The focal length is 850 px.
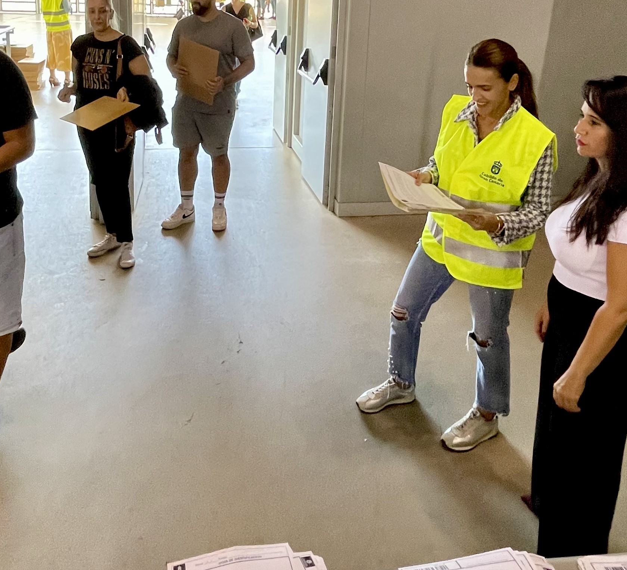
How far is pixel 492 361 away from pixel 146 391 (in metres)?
1.36

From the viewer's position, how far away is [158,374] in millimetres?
3539

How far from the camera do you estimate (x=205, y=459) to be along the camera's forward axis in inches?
116

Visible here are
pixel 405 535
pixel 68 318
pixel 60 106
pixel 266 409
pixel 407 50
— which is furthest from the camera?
pixel 60 106

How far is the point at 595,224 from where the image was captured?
1908 mm

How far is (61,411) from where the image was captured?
3.19 m

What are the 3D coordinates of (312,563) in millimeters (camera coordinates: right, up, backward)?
(-1, -454, -1367)

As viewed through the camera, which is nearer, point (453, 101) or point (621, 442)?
point (621, 442)

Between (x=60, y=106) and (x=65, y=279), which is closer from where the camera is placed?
(x=65, y=279)

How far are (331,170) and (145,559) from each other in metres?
3.97

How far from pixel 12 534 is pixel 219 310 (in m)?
1.91

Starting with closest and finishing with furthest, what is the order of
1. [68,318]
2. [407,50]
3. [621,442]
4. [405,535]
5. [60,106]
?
1. [621,442]
2. [405,535]
3. [68,318]
4. [407,50]
5. [60,106]

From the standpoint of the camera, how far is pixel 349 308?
14.3ft

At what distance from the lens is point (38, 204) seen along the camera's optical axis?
19.3 ft

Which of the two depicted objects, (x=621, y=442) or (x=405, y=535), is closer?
(x=621, y=442)

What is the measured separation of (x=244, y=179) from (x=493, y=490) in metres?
4.35

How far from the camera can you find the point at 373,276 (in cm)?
483

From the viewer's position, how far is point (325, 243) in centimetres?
534

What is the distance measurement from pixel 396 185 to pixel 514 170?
0.38m

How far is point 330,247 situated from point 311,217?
62 cm

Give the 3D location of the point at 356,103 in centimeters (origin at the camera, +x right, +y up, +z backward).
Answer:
(28, 119, -575)

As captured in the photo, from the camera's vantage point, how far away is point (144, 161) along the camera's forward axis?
6.92 m

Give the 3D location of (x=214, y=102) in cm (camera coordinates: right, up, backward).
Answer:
(-60, 109, -515)
